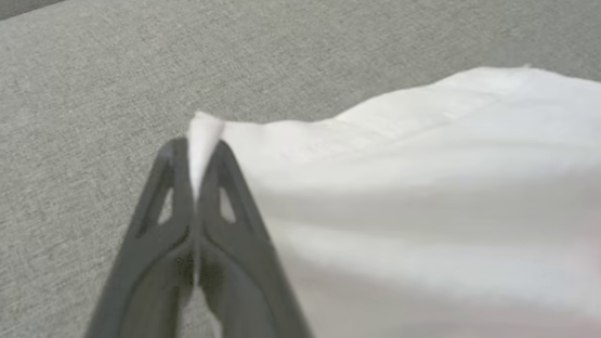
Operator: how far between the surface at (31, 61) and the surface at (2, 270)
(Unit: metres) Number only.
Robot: 0.098
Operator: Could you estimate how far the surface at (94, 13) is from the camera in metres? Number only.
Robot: 0.233
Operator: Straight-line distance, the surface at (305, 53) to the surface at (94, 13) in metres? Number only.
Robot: 0.104
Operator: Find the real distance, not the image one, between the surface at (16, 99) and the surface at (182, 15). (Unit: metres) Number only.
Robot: 0.082
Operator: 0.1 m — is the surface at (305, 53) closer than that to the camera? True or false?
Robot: false
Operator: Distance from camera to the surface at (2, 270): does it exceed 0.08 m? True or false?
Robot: true
